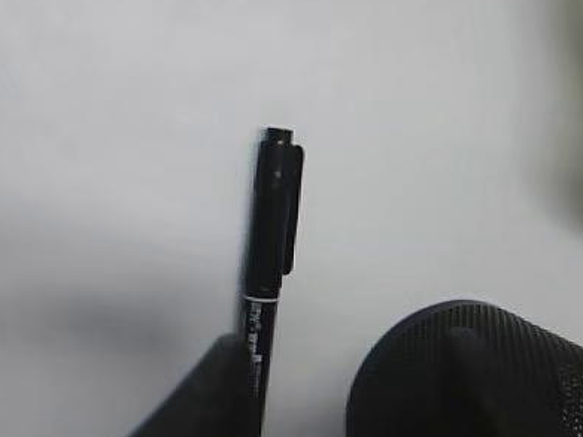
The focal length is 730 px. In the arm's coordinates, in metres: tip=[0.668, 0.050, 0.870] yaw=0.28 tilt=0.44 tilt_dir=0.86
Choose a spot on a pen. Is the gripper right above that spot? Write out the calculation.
Pen: pixel (270, 252)
Where the gripper would land: (217, 265)
Offset right in the image ≈ 0.014 m
Offset up in the image ≈ 0.004 m
Image right, in the arm's axes = (cos(yaw), sin(yaw)) = (cos(0.28), sin(0.28)) = (0.961, 0.276)
Image up, in the arm's axes = (-sin(yaw), cos(yaw)) = (-0.276, 0.961)
Move = offset right * image right + offset up * image up = 0.014 * (0.961, 0.276) + 0.004 * (-0.276, 0.961) = (0.012, 0.008) m
Goal = tip + move = (0.668, 0.050) + (0.012, 0.008) = (0.680, 0.058) m
Distance to move = sqrt(0.012^2 + 0.008^2) = 0.014 m
Lined up (within 0.02 m)? 0.014 < 0.02, so yes
